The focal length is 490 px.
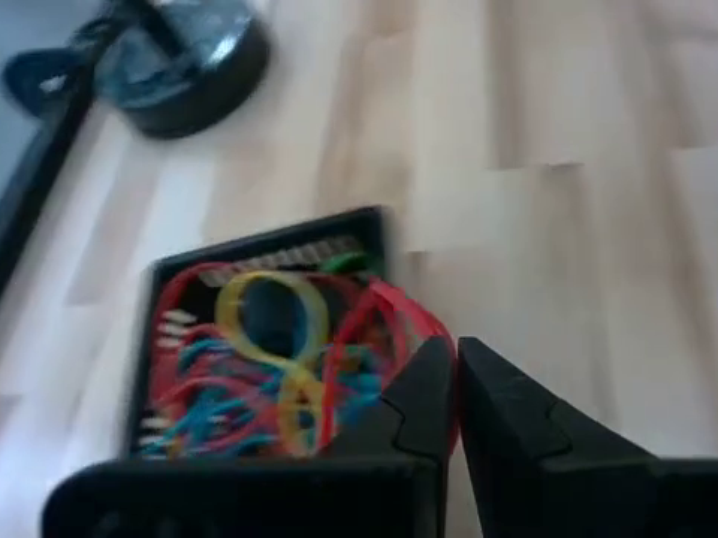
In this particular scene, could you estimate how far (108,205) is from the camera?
1.136 ft

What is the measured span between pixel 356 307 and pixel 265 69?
0.238m

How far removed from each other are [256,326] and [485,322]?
0.324 ft

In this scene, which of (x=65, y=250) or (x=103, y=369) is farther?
(x=65, y=250)

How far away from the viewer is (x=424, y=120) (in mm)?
283

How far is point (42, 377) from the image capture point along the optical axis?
0.964ft

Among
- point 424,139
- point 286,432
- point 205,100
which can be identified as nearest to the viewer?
point 286,432

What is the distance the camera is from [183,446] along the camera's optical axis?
7.22 inches

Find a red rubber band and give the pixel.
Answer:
[401, 310]

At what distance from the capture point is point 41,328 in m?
0.313

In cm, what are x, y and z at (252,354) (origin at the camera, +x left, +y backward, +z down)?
(4.0, -19.0, 3.3)

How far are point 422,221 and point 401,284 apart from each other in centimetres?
3.7

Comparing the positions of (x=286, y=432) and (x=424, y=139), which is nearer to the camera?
(x=286, y=432)

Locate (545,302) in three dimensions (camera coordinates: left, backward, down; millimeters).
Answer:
(-83, -209, 15)

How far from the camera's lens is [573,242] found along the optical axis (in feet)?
0.708

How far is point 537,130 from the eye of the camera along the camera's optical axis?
0.251m

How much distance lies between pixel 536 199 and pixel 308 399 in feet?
0.478

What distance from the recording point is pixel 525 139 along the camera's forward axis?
25.2 centimetres
